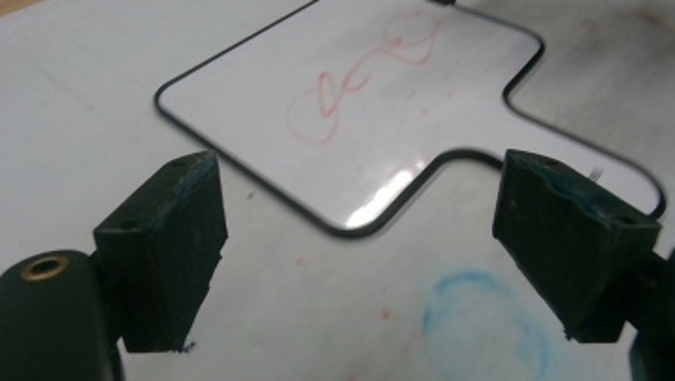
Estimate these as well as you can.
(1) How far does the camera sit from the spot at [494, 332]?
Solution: 150 millimeters.
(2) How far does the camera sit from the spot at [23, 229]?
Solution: 183 millimeters.
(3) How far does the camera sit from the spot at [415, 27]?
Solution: 281 millimeters.
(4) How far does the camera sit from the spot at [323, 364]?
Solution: 143 millimeters.
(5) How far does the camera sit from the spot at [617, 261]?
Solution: 73 millimeters.
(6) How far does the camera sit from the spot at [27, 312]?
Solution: 61 millimeters.
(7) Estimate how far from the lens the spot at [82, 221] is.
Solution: 185 millimeters.
